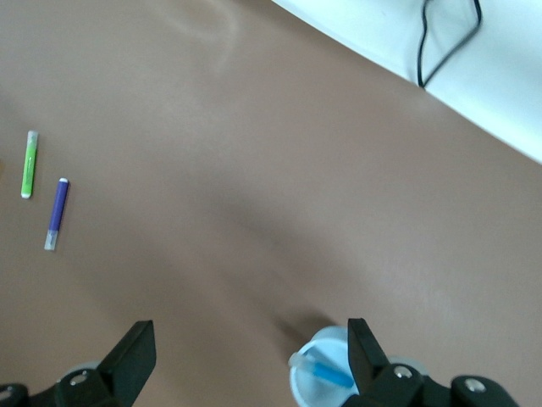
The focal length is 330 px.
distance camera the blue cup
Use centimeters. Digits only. 39.4
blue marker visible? Yes
